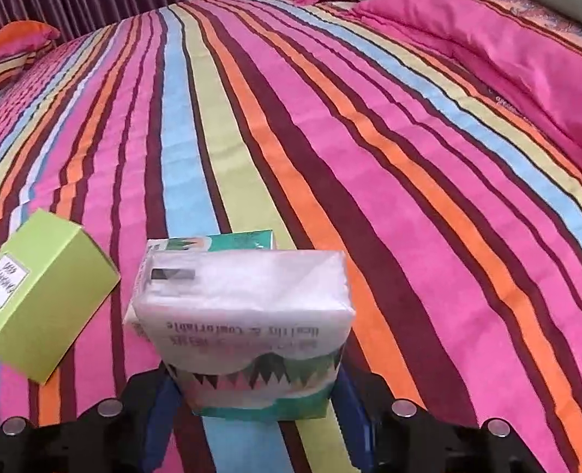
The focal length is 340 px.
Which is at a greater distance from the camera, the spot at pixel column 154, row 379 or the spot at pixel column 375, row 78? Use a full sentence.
In terms of distance to the camera, between the spot at pixel column 154, row 379 and the spot at pixel column 375, row 78 the larger belongs to the spot at pixel column 375, row 78.
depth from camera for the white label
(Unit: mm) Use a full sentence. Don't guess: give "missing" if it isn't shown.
By my estimate, the white label is 122mm from the camera.
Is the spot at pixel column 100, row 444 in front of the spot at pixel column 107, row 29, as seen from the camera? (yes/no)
yes
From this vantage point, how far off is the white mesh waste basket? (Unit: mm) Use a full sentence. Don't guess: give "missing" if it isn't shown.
missing
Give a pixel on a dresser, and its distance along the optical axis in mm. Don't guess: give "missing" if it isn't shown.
missing
